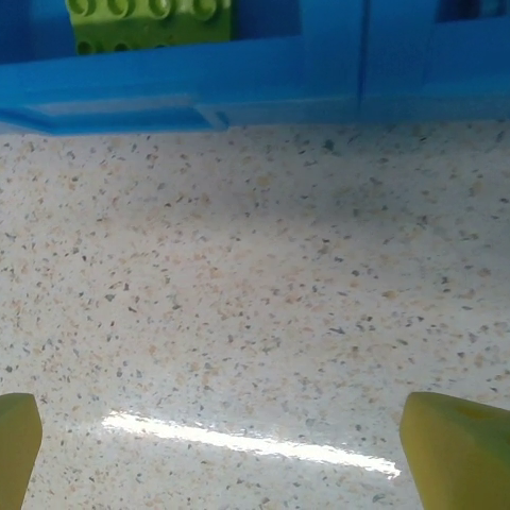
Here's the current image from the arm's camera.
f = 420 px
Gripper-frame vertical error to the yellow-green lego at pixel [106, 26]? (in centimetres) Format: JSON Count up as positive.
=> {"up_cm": 8.2}
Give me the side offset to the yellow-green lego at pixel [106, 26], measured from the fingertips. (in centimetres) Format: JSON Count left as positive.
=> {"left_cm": 4.1}
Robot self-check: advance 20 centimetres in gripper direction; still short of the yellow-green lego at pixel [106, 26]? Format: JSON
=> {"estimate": false}
